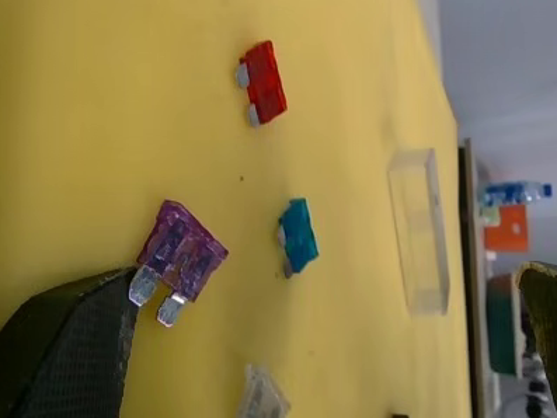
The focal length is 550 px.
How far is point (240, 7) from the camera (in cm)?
14.7
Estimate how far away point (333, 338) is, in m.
0.20
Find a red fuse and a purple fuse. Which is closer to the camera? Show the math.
Red fuse: pixel (257, 70), depth ≈ 14.5 cm
Purple fuse: pixel (180, 255), depth ≈ 10.7 cm
Compare the depths: 10.7 < 14.5
Closer to the camera: purple fuse
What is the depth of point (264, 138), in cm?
15.6
